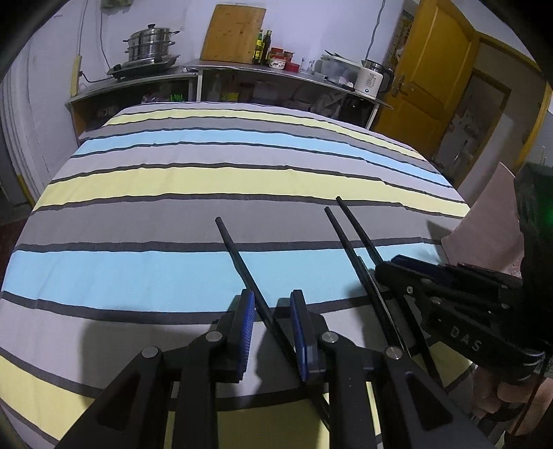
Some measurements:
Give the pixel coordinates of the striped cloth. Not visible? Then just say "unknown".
(172, 180)
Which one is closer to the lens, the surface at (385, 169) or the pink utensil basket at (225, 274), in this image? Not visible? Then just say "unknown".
unknown
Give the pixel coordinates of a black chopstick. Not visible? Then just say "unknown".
(236, 256)
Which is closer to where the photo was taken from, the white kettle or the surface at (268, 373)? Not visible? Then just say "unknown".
The surface at (268, 373).
